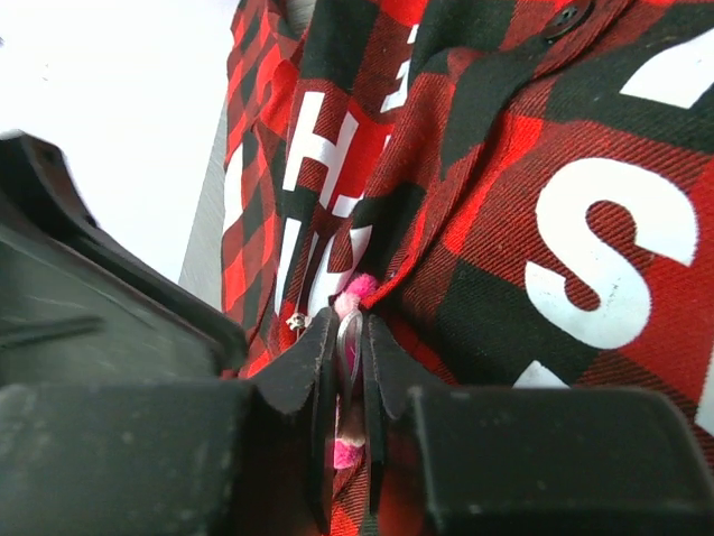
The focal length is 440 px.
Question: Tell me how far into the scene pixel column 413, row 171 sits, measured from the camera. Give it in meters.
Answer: 0.143 m.

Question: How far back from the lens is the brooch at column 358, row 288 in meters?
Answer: 0.150 m.

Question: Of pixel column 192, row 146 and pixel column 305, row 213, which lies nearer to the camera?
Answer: Pixel column 305, row 213.

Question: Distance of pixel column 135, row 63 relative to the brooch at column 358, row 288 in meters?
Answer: 0.476 m.

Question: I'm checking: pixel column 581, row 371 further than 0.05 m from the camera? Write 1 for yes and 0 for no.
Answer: 1

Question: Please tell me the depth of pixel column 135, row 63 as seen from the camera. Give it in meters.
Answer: 0.483 m.

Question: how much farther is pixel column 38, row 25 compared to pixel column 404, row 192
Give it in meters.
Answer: 0.294 m.

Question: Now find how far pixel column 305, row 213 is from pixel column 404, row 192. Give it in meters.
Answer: 0.036 m.

